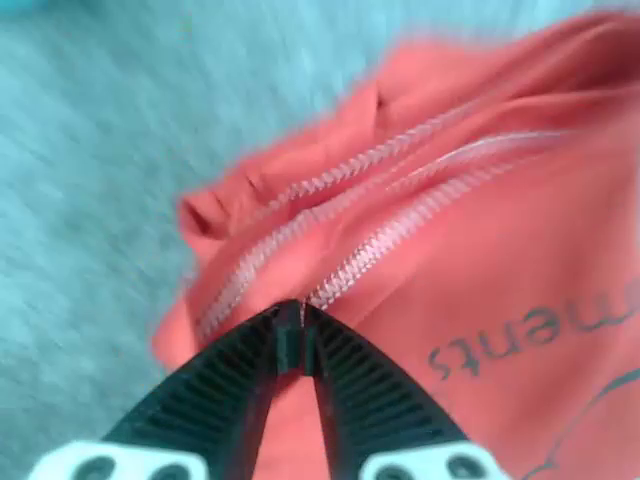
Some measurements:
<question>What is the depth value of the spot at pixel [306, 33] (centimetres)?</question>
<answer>13 centimeters</answer>
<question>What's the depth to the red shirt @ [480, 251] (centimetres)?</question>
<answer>14 centimeters</answer>
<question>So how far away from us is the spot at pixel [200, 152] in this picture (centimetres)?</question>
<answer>14 centimeters</answer>
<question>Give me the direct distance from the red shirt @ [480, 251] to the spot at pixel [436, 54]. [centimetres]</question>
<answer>6 centimeters</answer>
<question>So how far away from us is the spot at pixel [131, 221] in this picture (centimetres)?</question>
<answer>15 centimeters</answer>
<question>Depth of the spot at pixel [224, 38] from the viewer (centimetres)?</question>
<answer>13 centimeters</answer>
